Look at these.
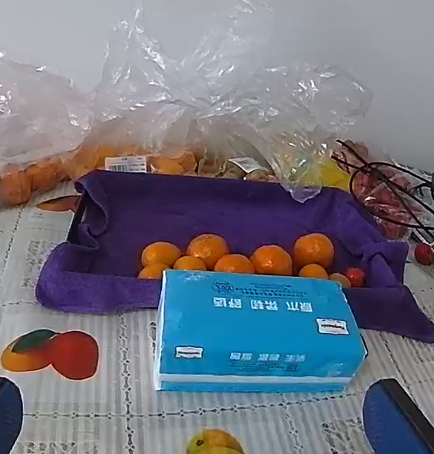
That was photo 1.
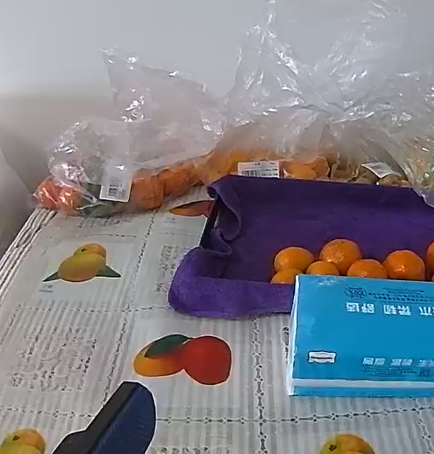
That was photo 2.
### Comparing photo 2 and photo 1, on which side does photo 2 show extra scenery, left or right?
Left.

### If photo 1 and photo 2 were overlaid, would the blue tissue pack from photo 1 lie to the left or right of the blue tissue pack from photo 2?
Left.

